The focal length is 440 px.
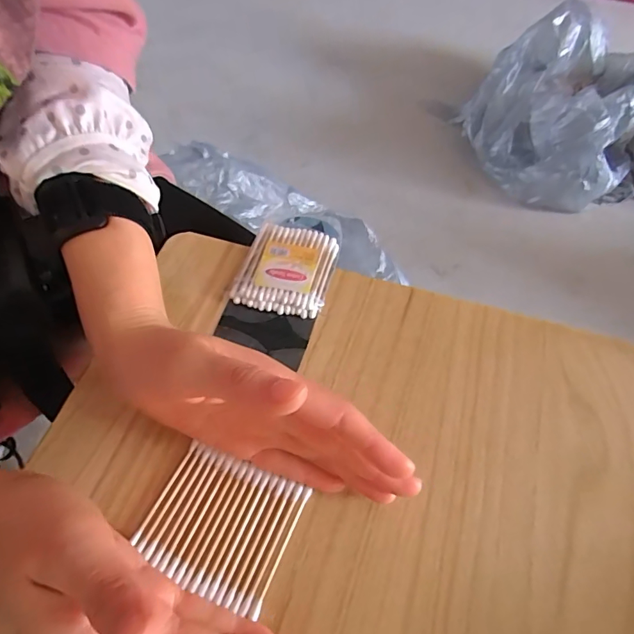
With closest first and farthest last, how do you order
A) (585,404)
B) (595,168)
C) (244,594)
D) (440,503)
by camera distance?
(244,594), (440,503), (585,404), (595,168)

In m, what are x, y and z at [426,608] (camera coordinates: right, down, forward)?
(0.055, 0.148, 0.206)

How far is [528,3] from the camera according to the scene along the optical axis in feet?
6.112

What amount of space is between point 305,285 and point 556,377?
18.1cm

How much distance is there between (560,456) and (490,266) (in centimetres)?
87.5

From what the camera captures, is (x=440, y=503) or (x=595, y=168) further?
(x=595, y=168)

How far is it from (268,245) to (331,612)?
0.241 m

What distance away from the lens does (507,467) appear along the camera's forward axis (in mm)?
250

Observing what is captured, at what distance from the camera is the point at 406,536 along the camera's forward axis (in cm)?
22.7

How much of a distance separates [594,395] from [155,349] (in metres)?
0.269

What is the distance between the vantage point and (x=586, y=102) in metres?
1.013

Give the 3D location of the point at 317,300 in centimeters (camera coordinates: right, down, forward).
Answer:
(0.1, -0.9, 31.0)

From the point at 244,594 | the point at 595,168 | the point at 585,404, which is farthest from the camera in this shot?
the point at 595,168

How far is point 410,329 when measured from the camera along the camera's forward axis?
0.308 meters

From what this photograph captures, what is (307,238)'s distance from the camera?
341 mm

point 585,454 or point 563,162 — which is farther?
point 563,162

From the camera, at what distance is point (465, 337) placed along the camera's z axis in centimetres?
30.6

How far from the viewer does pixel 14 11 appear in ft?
0.738

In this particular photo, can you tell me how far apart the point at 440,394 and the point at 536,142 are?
43.24 inches

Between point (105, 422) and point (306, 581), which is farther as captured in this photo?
point (105, 422)

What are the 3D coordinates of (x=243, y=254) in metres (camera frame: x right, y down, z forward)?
(-0.055, -0.044, 0.339)

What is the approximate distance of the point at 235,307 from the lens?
1.017 ft

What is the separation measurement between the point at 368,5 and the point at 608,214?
1.461 m
